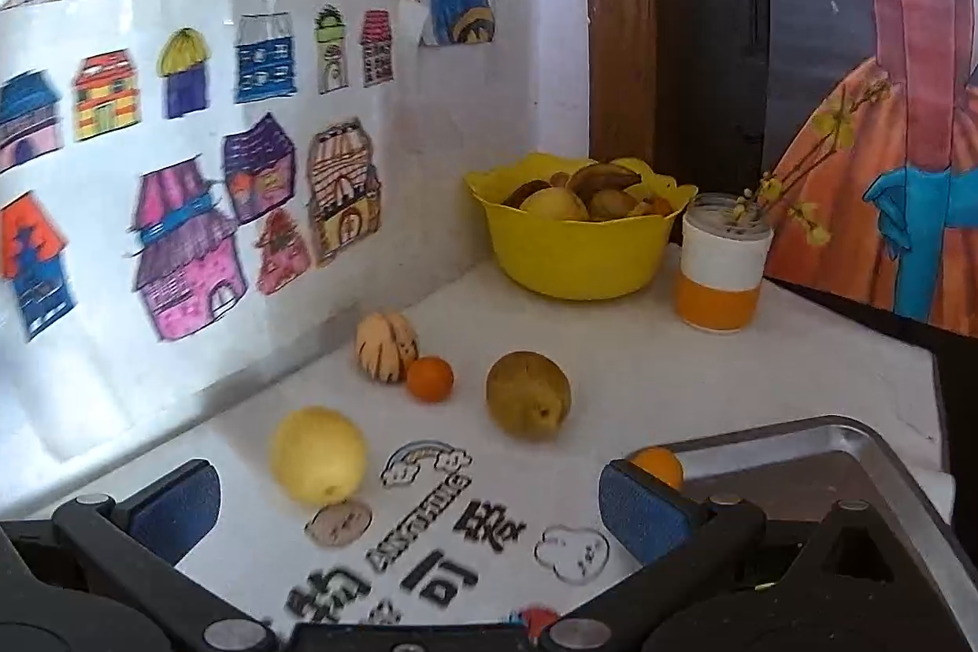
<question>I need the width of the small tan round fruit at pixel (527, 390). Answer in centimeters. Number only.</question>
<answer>5.5</answer>
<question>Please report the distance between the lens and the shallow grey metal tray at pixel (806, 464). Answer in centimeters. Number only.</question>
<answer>31.4</answer>
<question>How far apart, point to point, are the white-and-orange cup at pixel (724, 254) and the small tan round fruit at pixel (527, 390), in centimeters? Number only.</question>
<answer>22.3</answer>
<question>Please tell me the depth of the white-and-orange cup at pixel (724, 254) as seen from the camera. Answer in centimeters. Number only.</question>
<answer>43.4</answer>
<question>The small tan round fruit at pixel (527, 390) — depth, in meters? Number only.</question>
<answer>0.361</answer>
